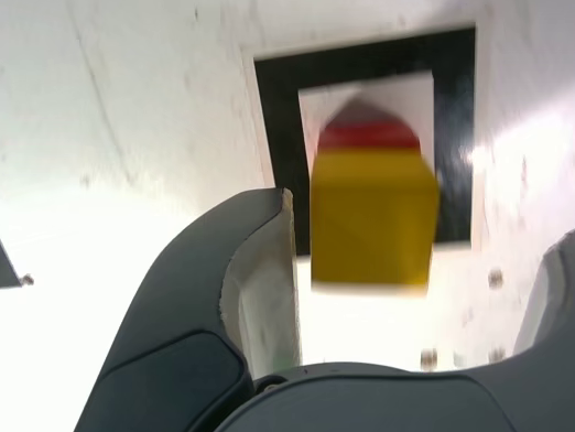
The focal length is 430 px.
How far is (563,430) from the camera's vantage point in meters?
0.05

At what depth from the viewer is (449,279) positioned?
23.4 centimetres

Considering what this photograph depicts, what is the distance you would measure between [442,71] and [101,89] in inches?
6.33

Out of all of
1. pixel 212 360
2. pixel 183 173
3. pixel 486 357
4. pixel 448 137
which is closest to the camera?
pixel 212 360

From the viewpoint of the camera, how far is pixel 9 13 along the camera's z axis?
0.20 meters

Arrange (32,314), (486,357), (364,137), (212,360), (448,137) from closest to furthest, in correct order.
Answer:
(212,360), (364,137), (448,137), (486,357), (32,314)

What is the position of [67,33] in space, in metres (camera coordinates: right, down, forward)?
(-0.103, -0.085, 0.203)

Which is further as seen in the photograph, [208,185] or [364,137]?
[208,185]

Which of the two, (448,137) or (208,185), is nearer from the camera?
(448,137)

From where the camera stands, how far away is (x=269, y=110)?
208 mm

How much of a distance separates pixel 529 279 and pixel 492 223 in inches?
1.62

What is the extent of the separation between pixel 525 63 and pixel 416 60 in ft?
0.15

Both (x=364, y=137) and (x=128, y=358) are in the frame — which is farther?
(x=364, y=137)

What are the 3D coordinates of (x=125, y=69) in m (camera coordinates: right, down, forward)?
(-0.078, -0.070, 0.207)

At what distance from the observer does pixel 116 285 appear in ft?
0.85

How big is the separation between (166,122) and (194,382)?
0.565 ft

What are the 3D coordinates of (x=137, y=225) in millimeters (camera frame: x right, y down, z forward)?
(-84, 5, 241)

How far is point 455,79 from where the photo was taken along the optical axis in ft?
0.64

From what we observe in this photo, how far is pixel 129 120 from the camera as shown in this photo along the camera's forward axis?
21.7cm

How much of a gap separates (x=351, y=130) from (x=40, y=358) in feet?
0.86

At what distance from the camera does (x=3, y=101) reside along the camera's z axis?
220 mm

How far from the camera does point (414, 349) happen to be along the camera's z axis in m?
0.26

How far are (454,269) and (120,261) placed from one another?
19.0cm
